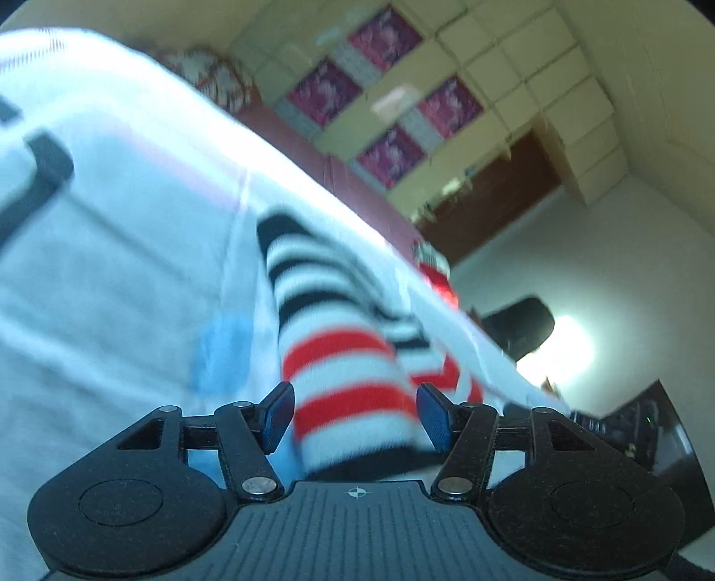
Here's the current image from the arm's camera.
please estimate depth for the surface at column 548, row 217 Answer: 11.1 ft
I want to know how far the surface at column 416, row 183 is from the camera. Answer: 8.9 ft
What's the z-distance of the surface at column 568, row 82 from the camera? Answer: 6.6 ft
